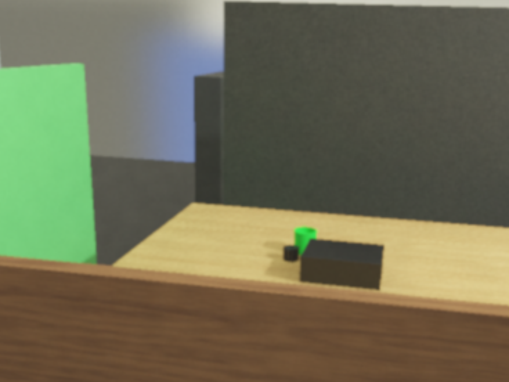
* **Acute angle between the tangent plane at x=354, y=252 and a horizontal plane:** 0°
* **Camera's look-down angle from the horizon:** 14°
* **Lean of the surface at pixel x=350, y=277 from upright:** 0°
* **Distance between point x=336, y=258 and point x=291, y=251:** 110 mm
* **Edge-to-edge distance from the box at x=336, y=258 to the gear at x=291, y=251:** 16 mm
